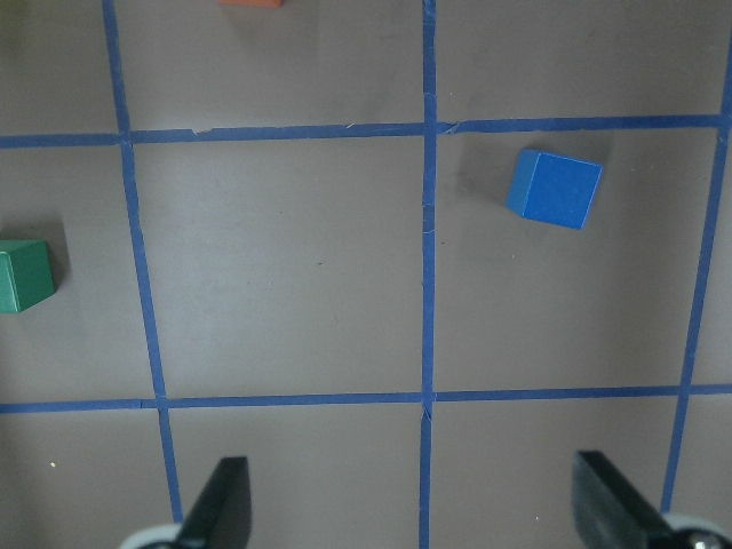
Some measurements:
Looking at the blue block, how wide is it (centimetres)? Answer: 6cm
